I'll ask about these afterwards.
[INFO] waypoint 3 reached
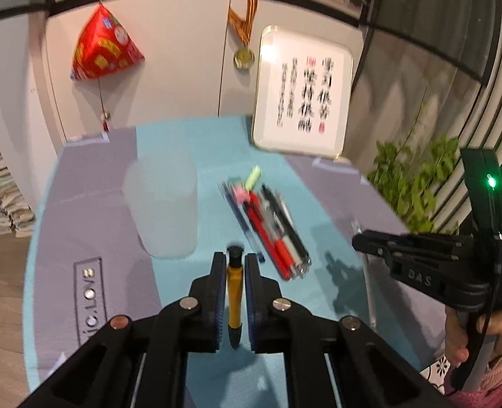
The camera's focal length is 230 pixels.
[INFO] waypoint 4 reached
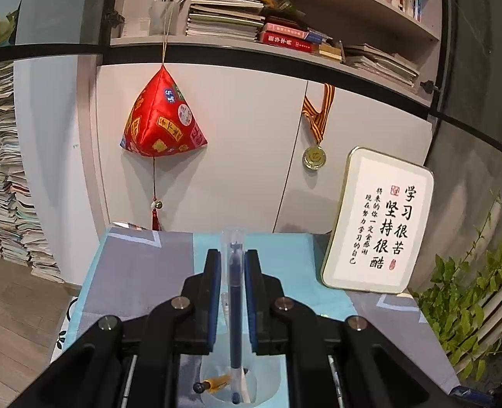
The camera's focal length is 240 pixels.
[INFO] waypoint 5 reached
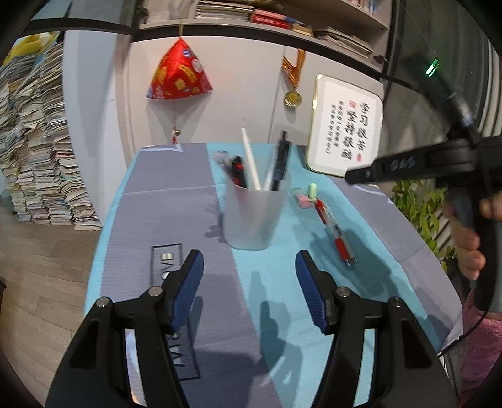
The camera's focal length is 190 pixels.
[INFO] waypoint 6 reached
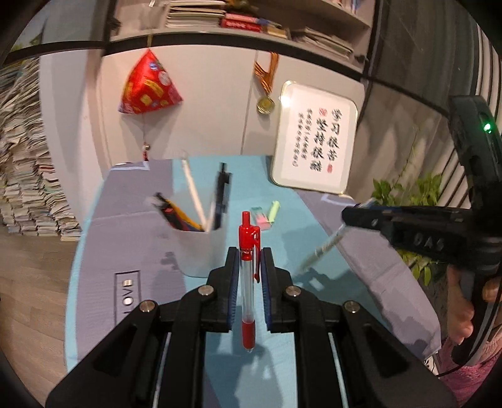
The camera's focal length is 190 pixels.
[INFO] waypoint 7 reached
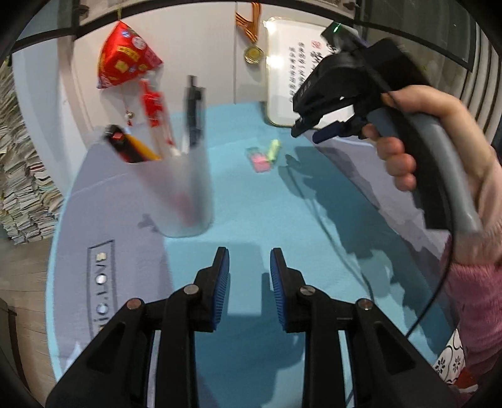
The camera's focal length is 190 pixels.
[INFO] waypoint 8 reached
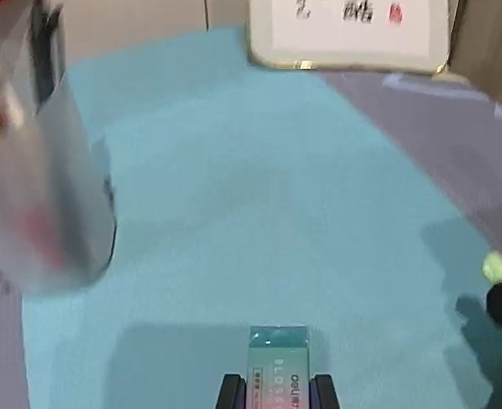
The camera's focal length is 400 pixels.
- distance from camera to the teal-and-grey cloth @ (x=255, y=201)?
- 226mm
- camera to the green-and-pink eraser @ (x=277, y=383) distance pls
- 109mm
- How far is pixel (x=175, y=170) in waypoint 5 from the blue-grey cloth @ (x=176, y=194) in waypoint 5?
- 80mm
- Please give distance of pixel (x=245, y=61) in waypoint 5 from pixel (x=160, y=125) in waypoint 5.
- 360mm
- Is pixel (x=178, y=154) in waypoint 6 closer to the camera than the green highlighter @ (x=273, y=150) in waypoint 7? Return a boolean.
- False
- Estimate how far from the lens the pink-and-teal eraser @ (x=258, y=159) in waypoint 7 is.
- 252mm
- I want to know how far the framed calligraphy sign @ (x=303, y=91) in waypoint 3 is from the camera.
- 380mm
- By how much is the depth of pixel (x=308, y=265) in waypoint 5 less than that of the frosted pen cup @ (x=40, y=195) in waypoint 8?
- 53mm
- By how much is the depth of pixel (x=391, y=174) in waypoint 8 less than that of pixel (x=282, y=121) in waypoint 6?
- 144mm
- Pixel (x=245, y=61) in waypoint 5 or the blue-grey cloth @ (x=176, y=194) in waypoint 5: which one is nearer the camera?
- The blue-grey cloth @ (x=176, y=194) in waypoint 5
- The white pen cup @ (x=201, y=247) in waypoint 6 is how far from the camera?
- 191mm
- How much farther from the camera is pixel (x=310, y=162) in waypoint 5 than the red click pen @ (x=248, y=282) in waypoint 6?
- 293mm
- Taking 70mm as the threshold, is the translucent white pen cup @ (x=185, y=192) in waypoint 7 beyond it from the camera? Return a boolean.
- True
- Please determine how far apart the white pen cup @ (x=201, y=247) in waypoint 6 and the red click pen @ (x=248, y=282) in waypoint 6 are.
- 88mm
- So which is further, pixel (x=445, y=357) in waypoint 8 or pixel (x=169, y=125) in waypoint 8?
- Pixel (x=169, y=125) in waypoint 8
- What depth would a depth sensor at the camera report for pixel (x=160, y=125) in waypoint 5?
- 578mm
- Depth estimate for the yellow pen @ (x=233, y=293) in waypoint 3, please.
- 127mm
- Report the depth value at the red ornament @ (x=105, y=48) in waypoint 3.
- 312mm
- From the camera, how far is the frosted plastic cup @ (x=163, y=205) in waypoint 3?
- 173mm
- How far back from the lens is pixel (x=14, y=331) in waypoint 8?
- 171mm
